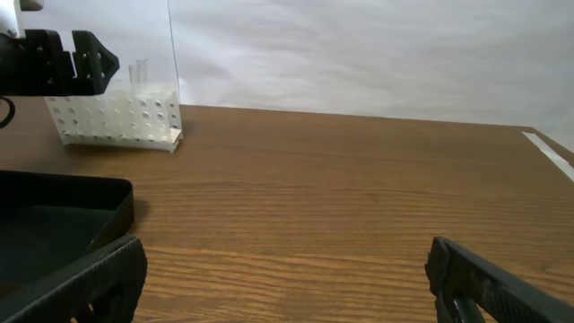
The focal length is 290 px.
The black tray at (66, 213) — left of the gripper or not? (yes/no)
yes
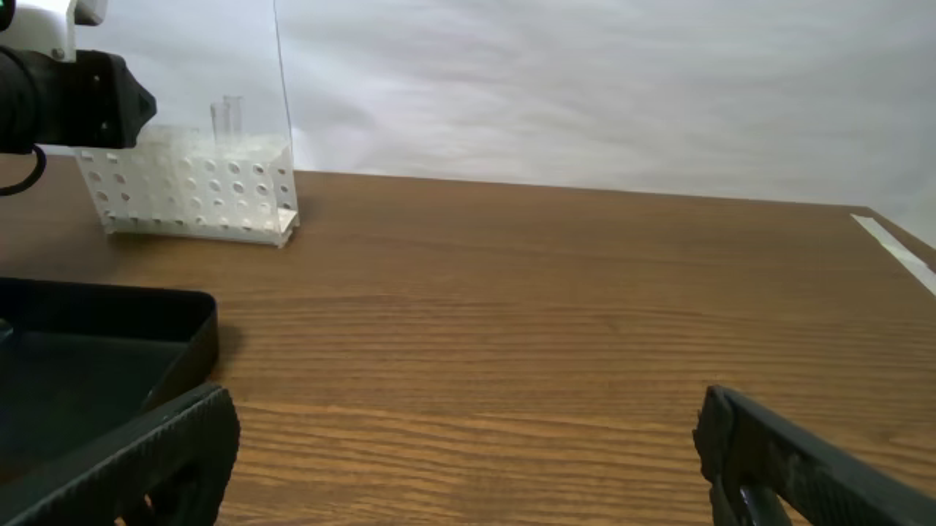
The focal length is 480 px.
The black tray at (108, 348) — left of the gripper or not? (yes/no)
yes
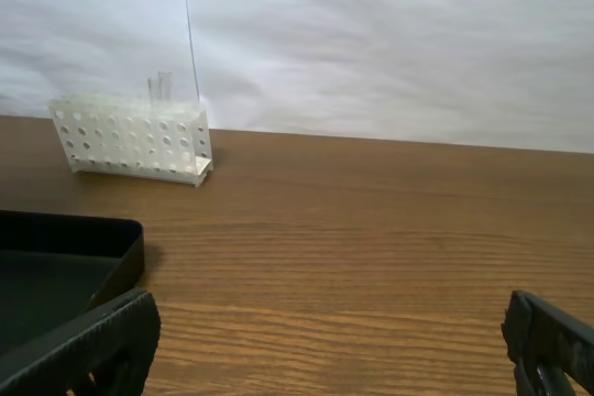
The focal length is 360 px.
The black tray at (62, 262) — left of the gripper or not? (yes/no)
yes
